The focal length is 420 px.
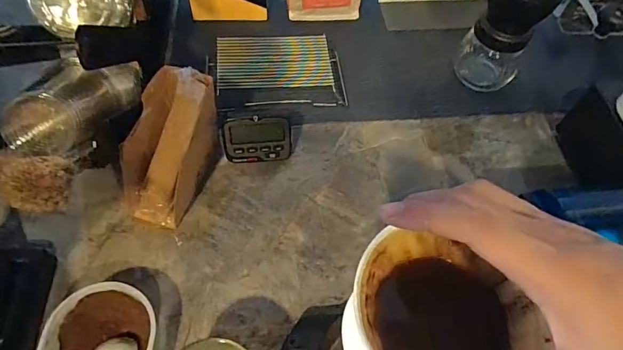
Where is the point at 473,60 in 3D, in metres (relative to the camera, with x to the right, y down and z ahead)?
(0.249, -0.177, 0.653)

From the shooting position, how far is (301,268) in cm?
47.3

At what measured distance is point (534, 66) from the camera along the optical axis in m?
0.646

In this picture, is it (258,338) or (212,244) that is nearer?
(258,338)

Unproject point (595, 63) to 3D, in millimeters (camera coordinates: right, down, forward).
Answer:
(429, -169, 641)

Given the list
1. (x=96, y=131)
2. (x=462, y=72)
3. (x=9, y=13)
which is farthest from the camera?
(x=9, y=13)

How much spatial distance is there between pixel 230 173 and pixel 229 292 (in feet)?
0.495

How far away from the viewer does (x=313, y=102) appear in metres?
0.586

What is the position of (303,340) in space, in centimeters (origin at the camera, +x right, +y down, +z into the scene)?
(-0.8, 15.9, 40.7)

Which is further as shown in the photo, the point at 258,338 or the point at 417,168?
the point at 417,168

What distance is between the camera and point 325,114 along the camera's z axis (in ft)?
1.925

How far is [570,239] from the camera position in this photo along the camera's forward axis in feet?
0.691

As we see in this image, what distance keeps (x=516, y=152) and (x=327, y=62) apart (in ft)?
0.933

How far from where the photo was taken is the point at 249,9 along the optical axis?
2.197 feet

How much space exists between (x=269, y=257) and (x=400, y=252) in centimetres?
23.6

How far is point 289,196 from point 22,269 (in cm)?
29.2

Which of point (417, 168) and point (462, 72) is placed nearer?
point (417, 168)

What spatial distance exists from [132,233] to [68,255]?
0.069m

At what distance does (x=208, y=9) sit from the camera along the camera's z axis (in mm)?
652

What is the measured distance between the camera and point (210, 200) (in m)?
0.510

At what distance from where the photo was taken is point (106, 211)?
496 millimetres

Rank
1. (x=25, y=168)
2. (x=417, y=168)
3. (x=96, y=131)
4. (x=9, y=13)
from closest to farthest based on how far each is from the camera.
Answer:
(x=25, y=168), (x=96, y=131), (x=417, y=168), (x=9, y=13)

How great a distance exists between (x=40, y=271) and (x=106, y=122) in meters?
0.179
